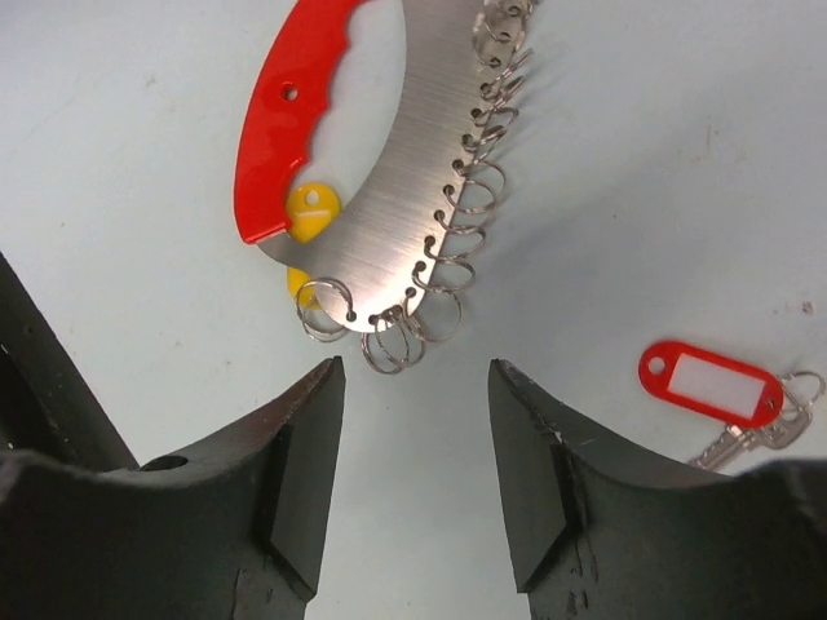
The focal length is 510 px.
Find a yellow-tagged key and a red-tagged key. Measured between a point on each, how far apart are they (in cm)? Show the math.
Yellow-tagged key: pixel (314, 206), depth ≈ 19.4 cm
Red-tagged key: pixel (704, 381), depth ≈ 17.8 cm
Offset in the image plane ≈ 15.6 cm
Depth offset = 19.4 − 17.8 = 1.6 cm
Total distance = √(offset in the image plane² + depth offset²) = √(15.6² + 1.6²) = 15.7 cm
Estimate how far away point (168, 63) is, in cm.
20.0
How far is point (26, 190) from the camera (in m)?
0.21
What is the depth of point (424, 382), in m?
0.19
